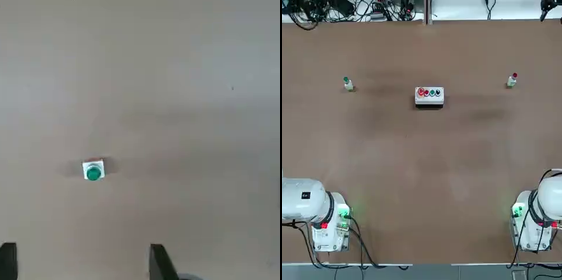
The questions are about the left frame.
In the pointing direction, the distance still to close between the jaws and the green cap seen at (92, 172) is 32 centimetres.
